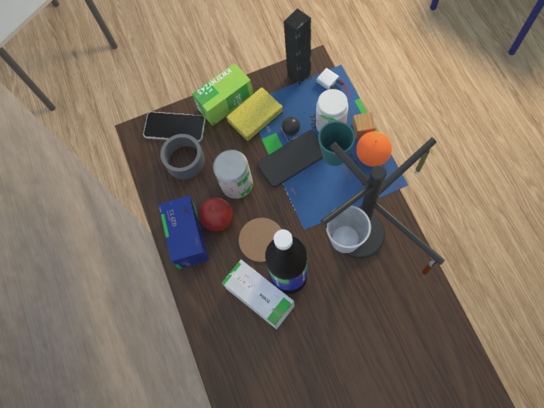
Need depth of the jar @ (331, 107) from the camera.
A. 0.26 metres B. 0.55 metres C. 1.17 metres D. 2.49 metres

C

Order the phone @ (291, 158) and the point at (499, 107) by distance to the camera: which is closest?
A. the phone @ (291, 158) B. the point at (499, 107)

A

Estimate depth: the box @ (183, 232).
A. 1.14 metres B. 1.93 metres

A

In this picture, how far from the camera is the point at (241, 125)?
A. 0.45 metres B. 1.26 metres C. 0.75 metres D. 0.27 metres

B

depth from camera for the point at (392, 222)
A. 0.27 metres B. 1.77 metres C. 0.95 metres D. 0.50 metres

C

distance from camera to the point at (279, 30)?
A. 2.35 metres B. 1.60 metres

A

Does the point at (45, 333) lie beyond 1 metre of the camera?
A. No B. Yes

A

